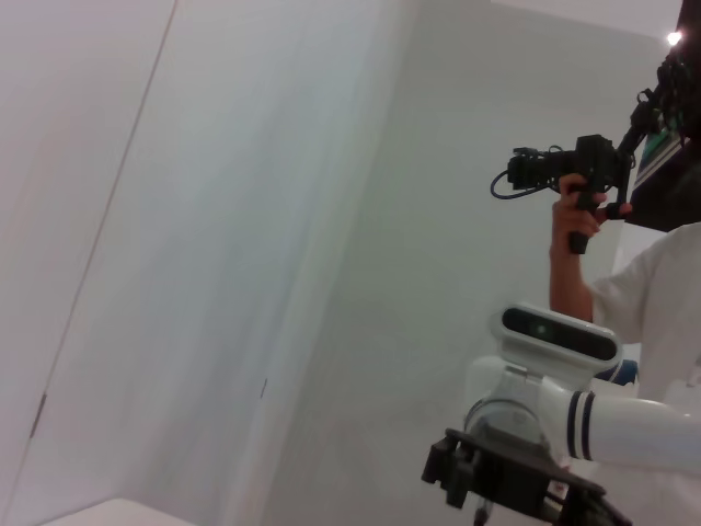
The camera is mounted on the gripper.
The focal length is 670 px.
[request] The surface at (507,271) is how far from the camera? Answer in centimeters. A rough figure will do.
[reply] 162 cm
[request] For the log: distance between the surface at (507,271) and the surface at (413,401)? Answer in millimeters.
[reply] 388 mm
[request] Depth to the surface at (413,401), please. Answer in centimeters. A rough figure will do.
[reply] 160 cm
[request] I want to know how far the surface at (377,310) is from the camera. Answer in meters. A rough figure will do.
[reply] 1.62 m
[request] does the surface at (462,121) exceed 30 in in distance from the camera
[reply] yes
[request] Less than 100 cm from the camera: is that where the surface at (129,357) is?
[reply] yes
